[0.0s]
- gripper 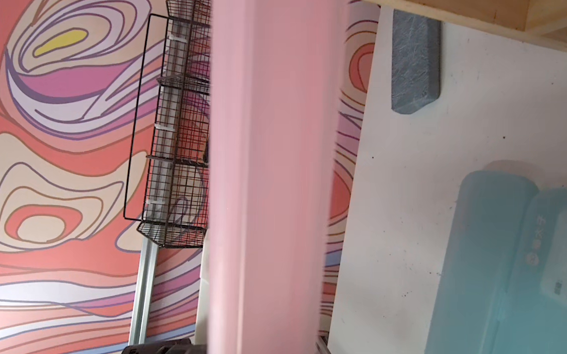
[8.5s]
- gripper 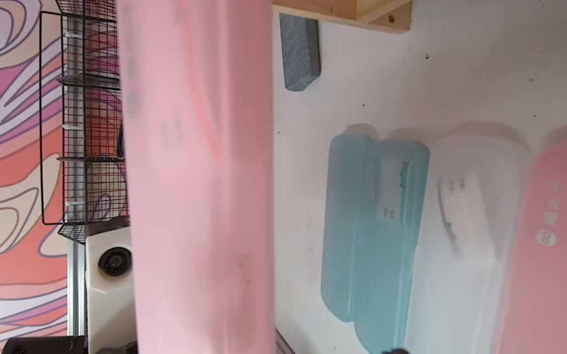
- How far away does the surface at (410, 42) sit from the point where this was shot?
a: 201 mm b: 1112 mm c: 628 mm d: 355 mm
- d
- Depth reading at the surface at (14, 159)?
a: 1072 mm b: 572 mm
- b
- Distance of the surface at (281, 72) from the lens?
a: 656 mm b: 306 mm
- a
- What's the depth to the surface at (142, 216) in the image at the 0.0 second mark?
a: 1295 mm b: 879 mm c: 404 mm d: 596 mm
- d
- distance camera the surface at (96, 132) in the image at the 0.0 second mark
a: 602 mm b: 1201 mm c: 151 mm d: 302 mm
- a
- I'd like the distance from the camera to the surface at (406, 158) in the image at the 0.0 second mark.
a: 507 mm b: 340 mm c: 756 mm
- a
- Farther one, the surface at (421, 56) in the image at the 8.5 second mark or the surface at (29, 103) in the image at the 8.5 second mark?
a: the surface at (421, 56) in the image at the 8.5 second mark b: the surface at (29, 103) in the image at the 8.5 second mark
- b
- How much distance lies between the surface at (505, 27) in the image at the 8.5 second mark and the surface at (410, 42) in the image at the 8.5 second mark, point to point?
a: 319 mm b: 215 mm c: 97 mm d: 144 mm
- c
